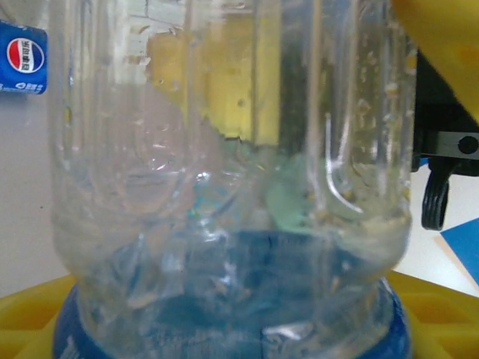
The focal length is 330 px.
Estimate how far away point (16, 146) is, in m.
0.271
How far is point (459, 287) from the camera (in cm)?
60.9
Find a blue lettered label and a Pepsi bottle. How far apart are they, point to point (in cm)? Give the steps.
Blue lettered label: pixel (20, 72), depth ≈ 25.8 cm
Pepsi bottle: pixel (0, 54), depth ≈ 24.4 cm
Difference across the image ≈ 1.2 cm
Depth difference = 25.8 - 24.4 = 1.4 cm
Distance = √(difference across the image² + depth difference²) = √(1.2² + 1.4²) = 1.8 cm
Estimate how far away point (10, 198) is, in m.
0.247
